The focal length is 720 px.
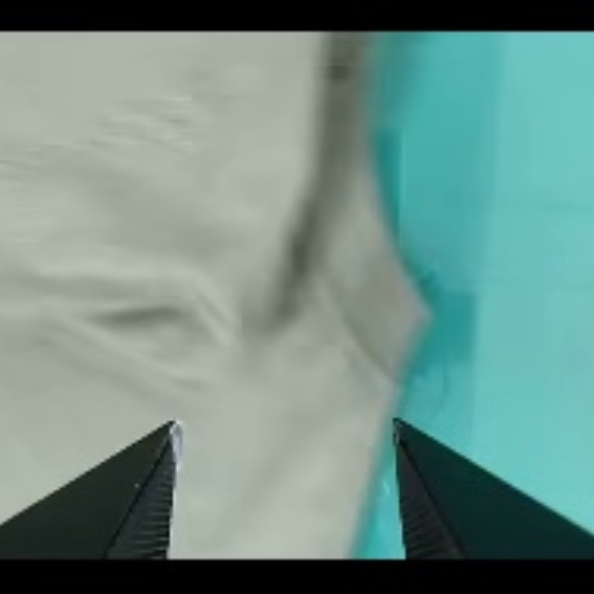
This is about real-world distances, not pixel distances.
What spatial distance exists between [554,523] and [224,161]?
0.529 feet

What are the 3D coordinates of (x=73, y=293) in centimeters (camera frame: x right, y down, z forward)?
(-7.9, -0.1, 24.9)

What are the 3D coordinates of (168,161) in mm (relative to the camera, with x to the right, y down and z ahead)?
(-43, -45, 242)

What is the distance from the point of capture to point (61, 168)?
0.797ft

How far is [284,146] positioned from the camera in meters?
0.241

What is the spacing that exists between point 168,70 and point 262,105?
0.108 feet

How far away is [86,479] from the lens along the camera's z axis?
0.128m

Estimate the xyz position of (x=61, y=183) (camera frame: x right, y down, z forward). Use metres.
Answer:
(-0.081, -0.039, 0.244)

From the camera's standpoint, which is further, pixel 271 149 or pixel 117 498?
pixel 271 149

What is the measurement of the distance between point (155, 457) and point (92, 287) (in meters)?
0.121

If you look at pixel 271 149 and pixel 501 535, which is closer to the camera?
pixel 501 535

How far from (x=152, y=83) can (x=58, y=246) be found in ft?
0.210

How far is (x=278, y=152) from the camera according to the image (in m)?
0.242

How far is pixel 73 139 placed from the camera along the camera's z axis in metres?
0.241

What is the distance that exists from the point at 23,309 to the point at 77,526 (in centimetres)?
15.9

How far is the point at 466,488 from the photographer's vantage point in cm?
13.4

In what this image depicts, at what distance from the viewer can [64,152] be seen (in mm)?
242

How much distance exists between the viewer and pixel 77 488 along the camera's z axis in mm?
123

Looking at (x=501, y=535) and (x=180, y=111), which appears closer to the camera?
(x=501, y=535)

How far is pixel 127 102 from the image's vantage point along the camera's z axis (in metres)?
0.240
